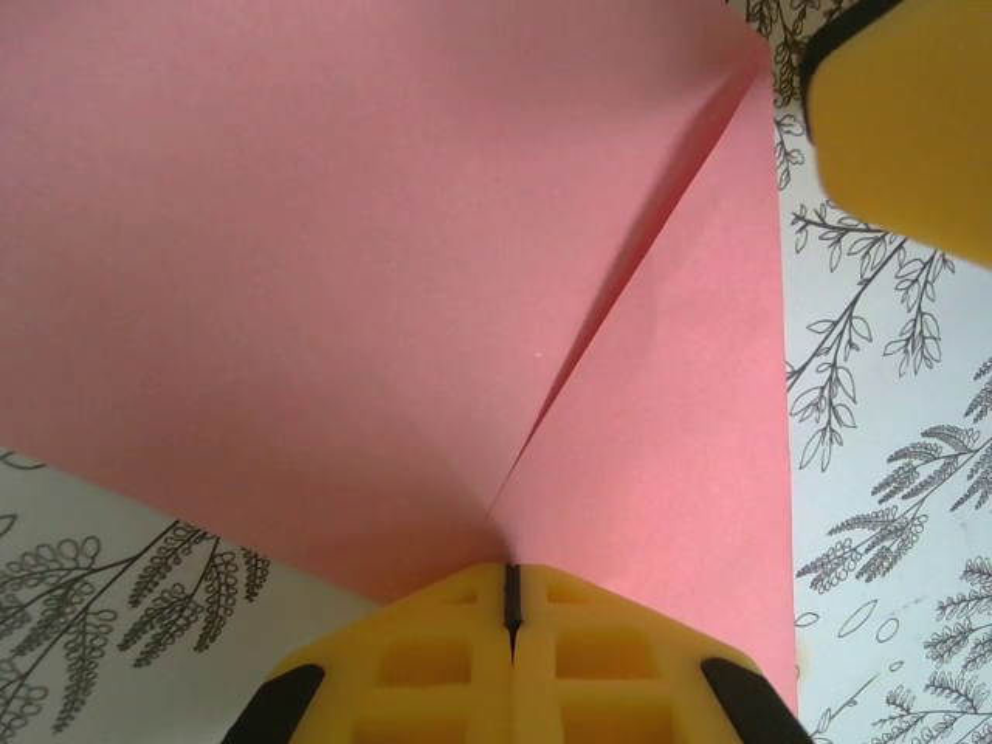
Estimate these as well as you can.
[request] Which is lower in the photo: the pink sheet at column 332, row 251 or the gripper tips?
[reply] The gripper tips.
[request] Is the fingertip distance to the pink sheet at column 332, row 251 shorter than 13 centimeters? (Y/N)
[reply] Y.
